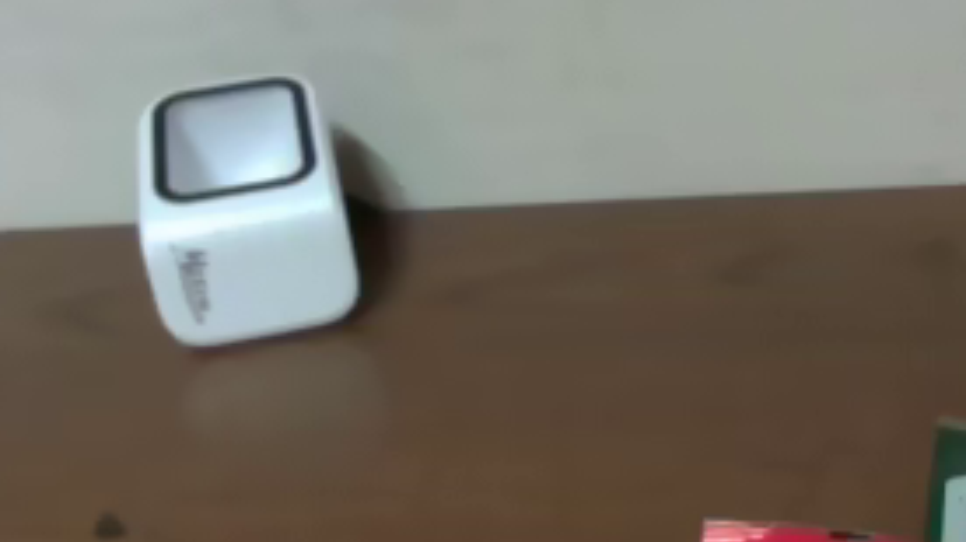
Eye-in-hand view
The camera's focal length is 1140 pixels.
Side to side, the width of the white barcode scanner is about 8.5 cm.
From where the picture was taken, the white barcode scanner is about 47.9 cm away.
